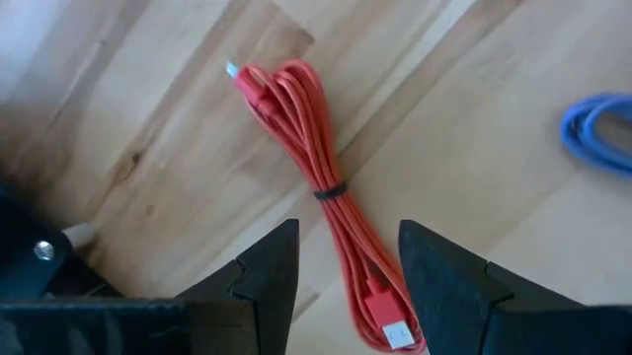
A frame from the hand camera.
[request] At what distance from the camera does the spot at (x=351, y=23) appear? In cm, please. Leave out the unit.
[reply] 15
[request] Find the depth of the spot at (x=523, y=211). In cm, please. Leave out the unit.
[reply] 16
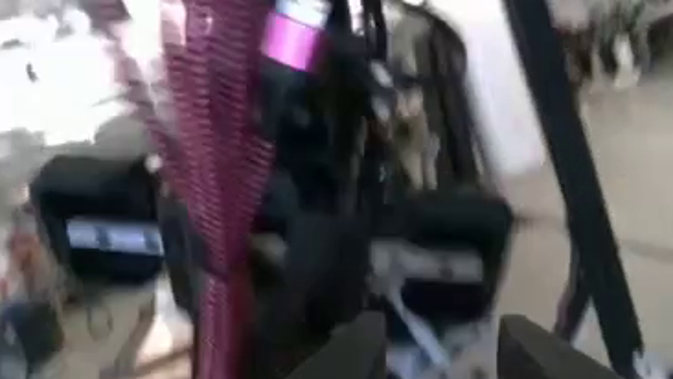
[request] At what distance from the camera does the spot at (x=363, y=194) appear? In cm, please. Leave out the unit.
[reply] 23
[request] Find the depth of the spot at (x=661, y=328). In cm, please. Leave out the unit.
[reply] 250
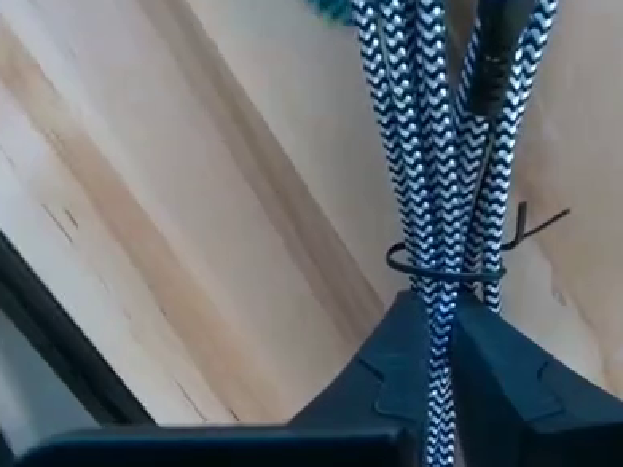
[request] At what distance from the camera does the spot at (x=411, y=337) appear? In cm, please. Leave out the unit.
[reply] 8
[request] Find the depth of the spot at (x=472, y=72). In cm, please. Leave out the unit.
[reply] 8
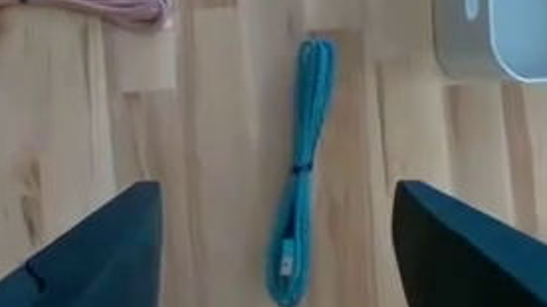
[request] At what distance from the camera does the spot at (x=119, y=139) appear? In cm, please. Leave out the unit.
[reply] 40
[request] Find the depth of the spot at (x=220, y=195). In cm, please. Leave out the unit.
[reply] 41
